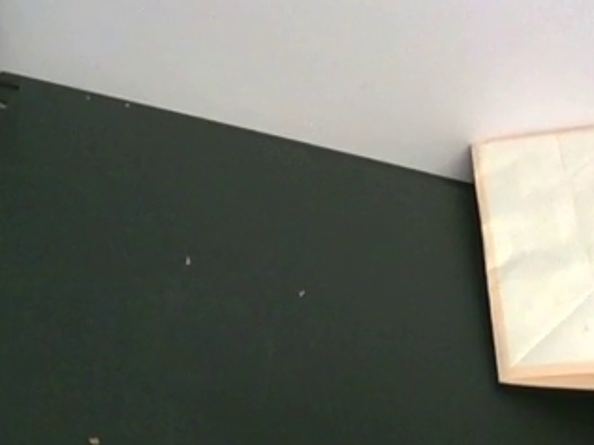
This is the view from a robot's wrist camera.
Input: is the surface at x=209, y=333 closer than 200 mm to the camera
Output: No
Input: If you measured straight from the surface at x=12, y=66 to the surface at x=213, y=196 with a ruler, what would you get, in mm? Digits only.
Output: 252
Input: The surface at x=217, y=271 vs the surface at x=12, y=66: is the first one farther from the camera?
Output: No
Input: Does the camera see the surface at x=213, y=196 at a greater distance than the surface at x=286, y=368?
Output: Yes
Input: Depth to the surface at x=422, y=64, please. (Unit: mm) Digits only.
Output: 660
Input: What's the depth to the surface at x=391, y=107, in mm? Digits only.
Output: 687
